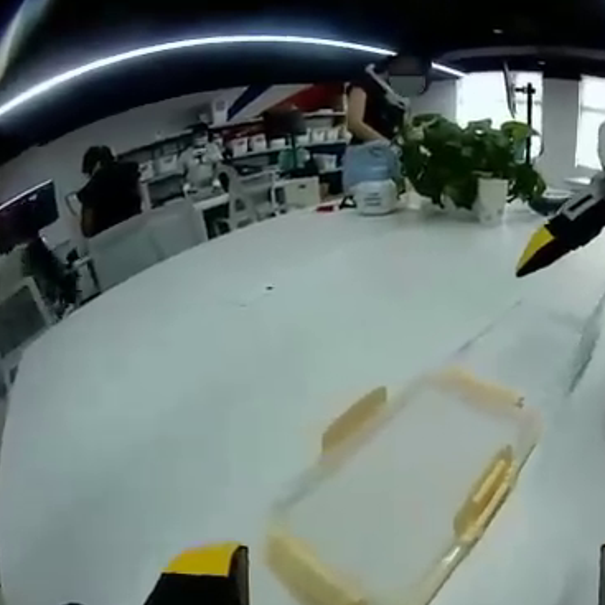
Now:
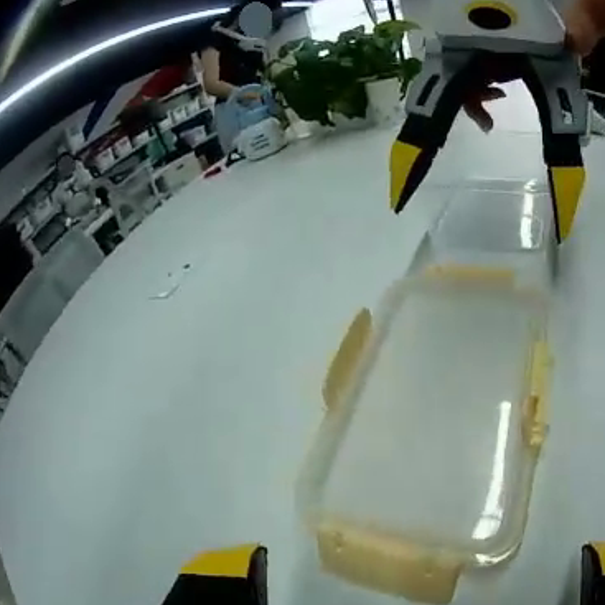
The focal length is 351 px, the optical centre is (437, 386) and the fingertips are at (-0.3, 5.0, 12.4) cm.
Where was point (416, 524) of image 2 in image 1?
[348, 565]
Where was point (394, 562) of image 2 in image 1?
[318, 582]
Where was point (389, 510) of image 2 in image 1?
[333, 545]
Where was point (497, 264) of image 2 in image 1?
[512, 387]
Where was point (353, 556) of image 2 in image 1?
[289, 564]
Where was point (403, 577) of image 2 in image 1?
[318, 595]
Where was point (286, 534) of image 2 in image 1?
[255, 536]
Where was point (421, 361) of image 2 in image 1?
[410, 445]
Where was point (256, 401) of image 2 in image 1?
[272, 424]
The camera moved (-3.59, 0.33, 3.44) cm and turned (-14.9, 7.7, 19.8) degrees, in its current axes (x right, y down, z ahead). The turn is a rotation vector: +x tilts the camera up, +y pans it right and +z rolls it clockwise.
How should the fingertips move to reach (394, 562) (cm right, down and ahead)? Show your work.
Same point in image 1: (318, 582)
Lens distortion: too large to triangulate
Estimated depth ≈ 13.4 cm
Right of the camera ≈ -1.8 cm
Down from the camera ≈ 7.4 cm
Offset = (right, down, depth) - fingertips = (-1.8, 7.4, 13.4) - (-0.3, 5.0, 12.4) = (-1.5, 2.4, 1.0) cm
Is that point where the fingertips would close? no
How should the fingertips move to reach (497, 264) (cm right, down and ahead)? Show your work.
Same point in image 1: (512, 387)
Lens distortion: small
Corrected for the turn = (512, 387) rotated by (14.9, -7.7, -19.8) degrees = (446, 278)
Parallax in x = 446 - 497 = -51 px
Pixels from centre = 446 - 437 = 9 px
Depth = (focal length × move right - pixels from centre × move ahead) / parallax = (351 × (-3.59) - 9 × 3.44) / (-51) = (-1260.09 - 30.96) / (-51) = -1291.05 / (-51) = 25.3 cm
Right of the camera ≈ 4.5 cm
Down from the camera ≈ -9.3 cm
Offset = (right, down, depth) - fingertips = (4.5, -9.3, 25.3) - (-0.3, 5.0, 12.4) = (4.8, -14.3, 12.9) cm
Is that point where the fingertips would close? no
